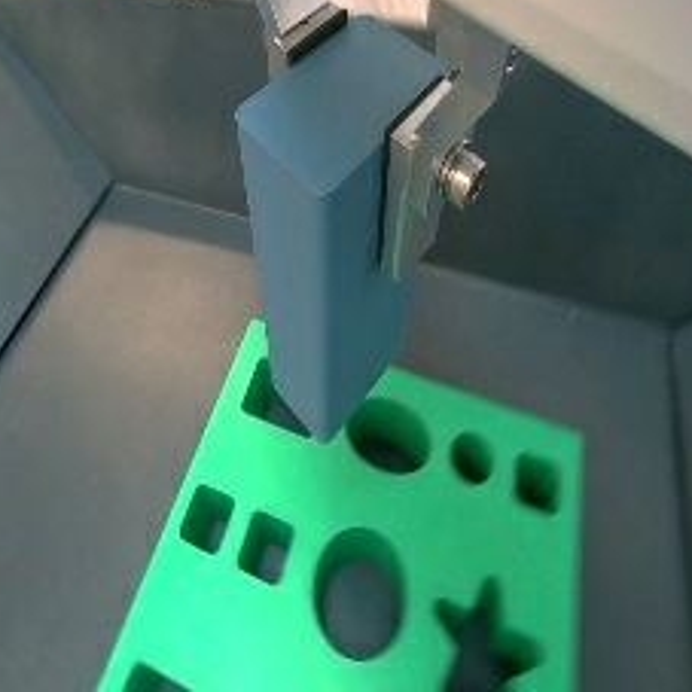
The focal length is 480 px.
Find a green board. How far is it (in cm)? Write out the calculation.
Position in the image: (370, 559)
Edge pixels: (175, 507), (580, 507)
Span in the image = 580 - 175 = 405 px
Real span ≈ 24.0 cm
Depth = focal length · real span / span in the image = 480 · 24.0 / 405 = 28.4 cm
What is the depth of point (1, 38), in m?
0.456
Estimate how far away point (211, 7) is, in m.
0.371
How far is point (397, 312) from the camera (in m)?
0.177
